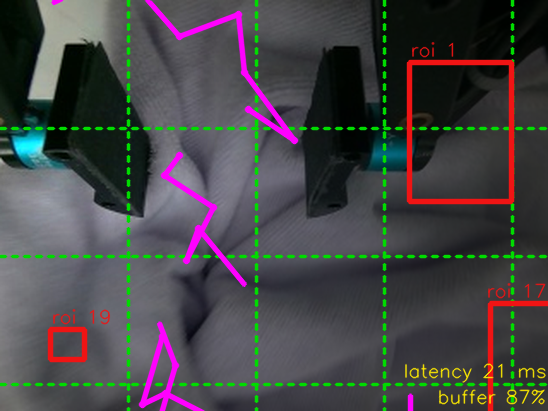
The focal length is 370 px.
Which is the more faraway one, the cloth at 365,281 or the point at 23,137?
The cloth at 365,281 is deeper.

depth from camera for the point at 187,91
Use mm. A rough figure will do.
Roughly 114 mm.

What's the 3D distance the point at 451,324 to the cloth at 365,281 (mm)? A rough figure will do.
roughly 54 mm

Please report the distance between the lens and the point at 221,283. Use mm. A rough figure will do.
Depth: 118 mm.

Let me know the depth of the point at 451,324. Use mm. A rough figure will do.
Roughly 145 mm.

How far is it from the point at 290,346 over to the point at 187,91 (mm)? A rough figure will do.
Just about 82 mm.

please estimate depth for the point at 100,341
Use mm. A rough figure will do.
It's 107 mm away.

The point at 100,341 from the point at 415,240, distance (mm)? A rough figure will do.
About 100 mm.

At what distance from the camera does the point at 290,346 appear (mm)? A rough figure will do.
104 mm from the camera.

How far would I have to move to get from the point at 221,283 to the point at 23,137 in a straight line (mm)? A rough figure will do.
68 mm or so.

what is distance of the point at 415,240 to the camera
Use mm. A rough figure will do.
I'd say 118 mm.

